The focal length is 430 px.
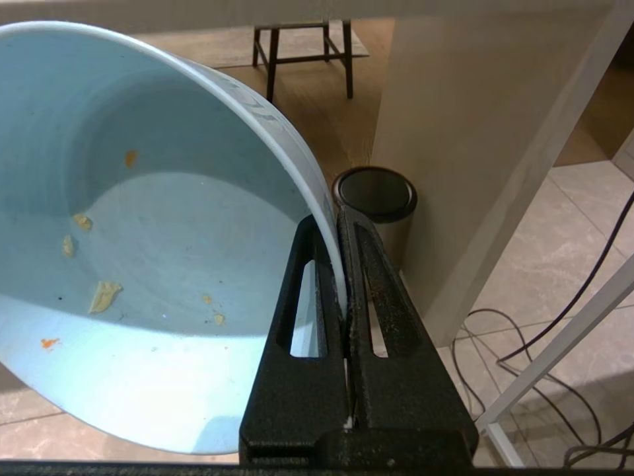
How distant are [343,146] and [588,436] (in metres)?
1.201

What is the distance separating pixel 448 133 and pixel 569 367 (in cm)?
66.4

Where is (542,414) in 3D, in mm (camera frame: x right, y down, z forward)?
(512, 401, 976)

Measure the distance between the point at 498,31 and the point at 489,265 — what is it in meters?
0.418

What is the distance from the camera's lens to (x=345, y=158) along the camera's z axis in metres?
1.636

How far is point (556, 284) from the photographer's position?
48.16 inches

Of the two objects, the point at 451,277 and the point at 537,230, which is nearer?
the point at 451,277

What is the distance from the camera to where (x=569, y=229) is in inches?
53.93

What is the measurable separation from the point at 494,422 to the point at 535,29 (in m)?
0.667

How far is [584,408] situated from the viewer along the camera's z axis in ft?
3.250

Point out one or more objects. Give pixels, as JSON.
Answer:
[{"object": "dish", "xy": [94, 232]}]

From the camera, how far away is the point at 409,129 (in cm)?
105.2

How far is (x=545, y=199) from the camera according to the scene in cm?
146.2

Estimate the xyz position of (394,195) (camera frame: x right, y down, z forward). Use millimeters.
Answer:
(181, -100, 1011)

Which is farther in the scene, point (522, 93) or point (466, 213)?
point (466, 213)

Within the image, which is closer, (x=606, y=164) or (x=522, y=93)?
(x=522, y=93)

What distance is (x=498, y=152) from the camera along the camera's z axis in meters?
0.733

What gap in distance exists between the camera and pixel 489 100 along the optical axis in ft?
2.419
